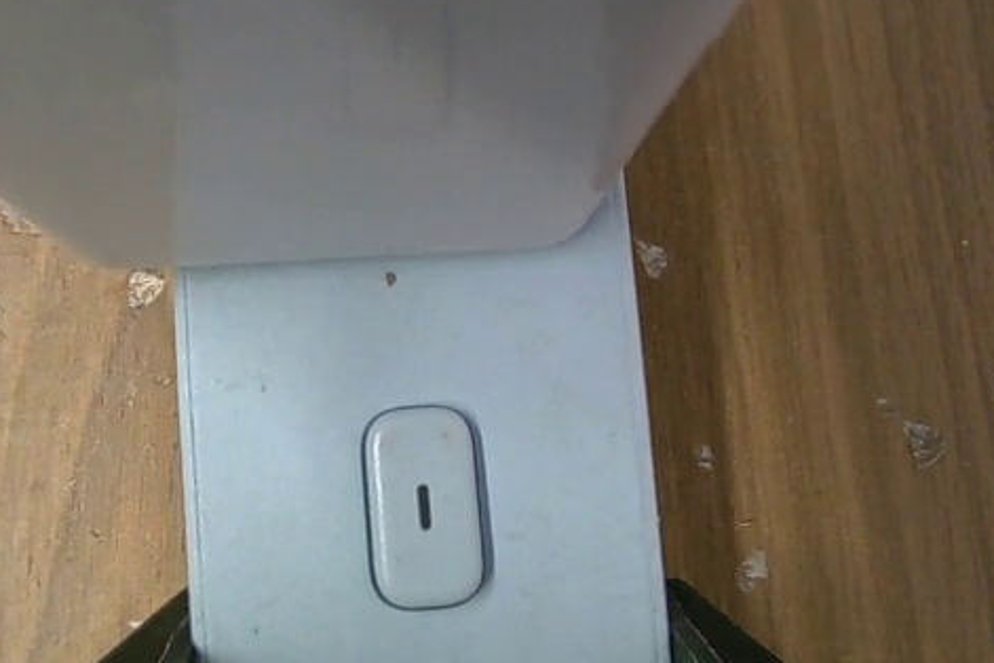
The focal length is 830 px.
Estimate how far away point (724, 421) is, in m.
0.109
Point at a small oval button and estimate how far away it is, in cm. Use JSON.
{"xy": [425, 507], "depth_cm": 7.4}
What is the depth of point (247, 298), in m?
0.078
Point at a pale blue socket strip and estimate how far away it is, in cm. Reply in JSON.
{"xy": [421, 385], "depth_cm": 7.7}
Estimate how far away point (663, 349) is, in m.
0.111
